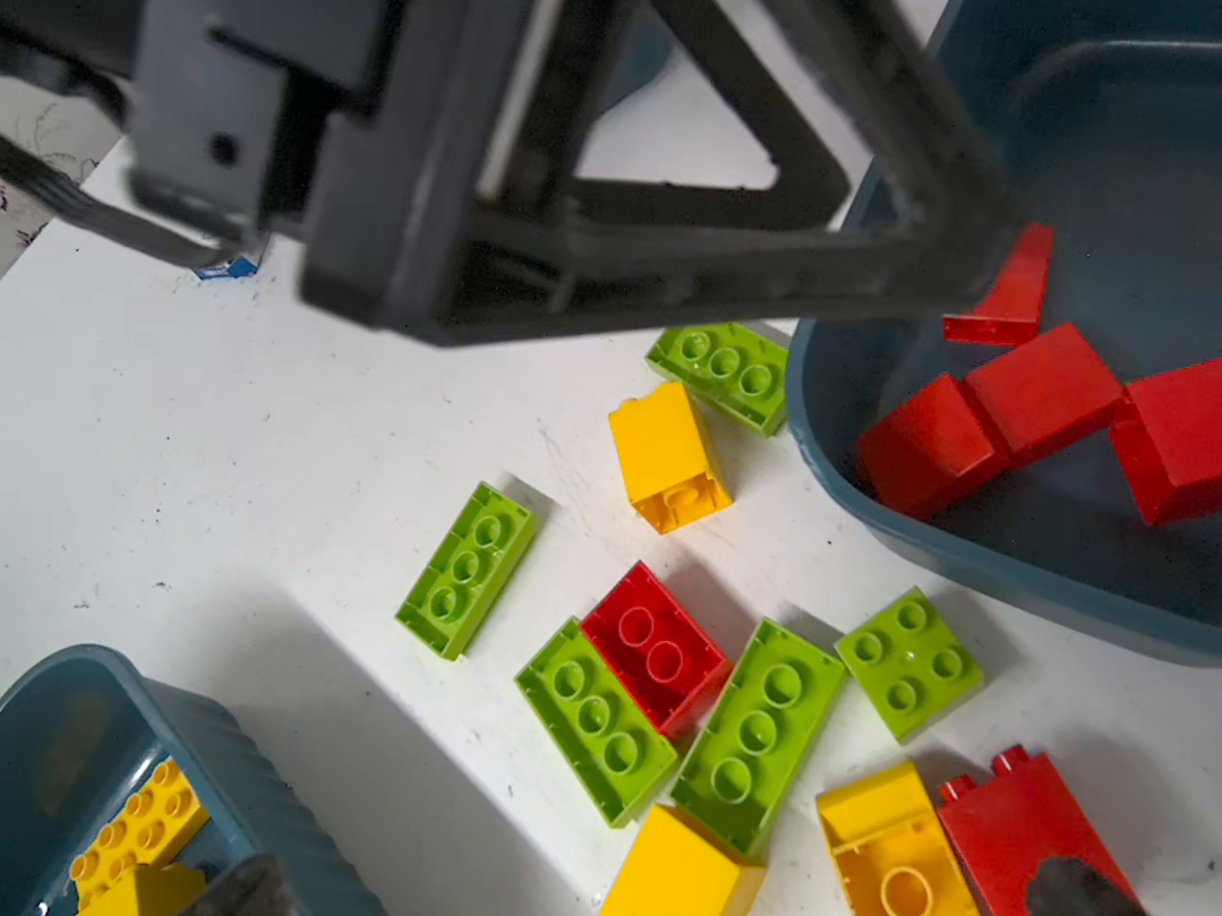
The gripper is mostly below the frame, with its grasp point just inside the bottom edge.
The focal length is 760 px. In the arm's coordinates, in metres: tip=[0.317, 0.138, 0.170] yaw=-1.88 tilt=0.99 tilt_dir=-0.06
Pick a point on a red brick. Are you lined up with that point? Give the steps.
Red brick: at (1009, 821)
Where the gripper would land if it went straight down: (836, 882)
Gap right in the picture ≈ 0.049 m
Gap up in the picture ≈ 0.013 m
Picture right, in the arm's axes = (cos(yaw), sin(yaw)) = (cos(-1.88), sin(-1.88)) = (-0.304, -0.953)
Picture up, in the arm's axes = (-sin(yaw), cos(yaw)) = (0.953, -0.304)
Move = gap right · picture right + gap up · picture up = 0.049 · (-0.304, -0.953) + 0.013 · (0.953, -0.304) = (-0.003, -0.051) m
Goal = tip + move = (0.317, 0.138) + (-0.003, -0.051) = (0.314, 0.087) m
Distance to move = √((-0.003)² + (-0.051)²) = 0.051 m
Lined up (within 0.02 m)? 0.051 ≥ 0.02, so no
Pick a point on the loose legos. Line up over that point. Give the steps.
Loose legos: at (758, 717)
Where the gripper would land if it went straight down: (836, 882)
Gap right in the picture ≈ -0.019 m
Gap up in the picture ≈ 0.045 m
Picture right, in the arm's axes = (cos(yaw), sin(yaw)) = (cos(-1.88), sin(-1.88)) = (-0.304, -0.953)
Picture up, in the arm's axes = (-sin(yaw), cos(yaw)) = (0.953, -0.304)
Move = gap right · picture right + gap up · picture up = -0.019 · (-0.304, -0.953) + 0.045 · (0.953, -0.304) = (0.049, 0.004) m
Goal = tip + move = (0.317, 0.138) + (0.049, 0.004) = (0.366, 0.142) m
Distance to move = √(0.049² + 0.004²) = 0.049 m
Lined up before moving (within 0.02 m)? 0.049 ≥ 0.02, so no
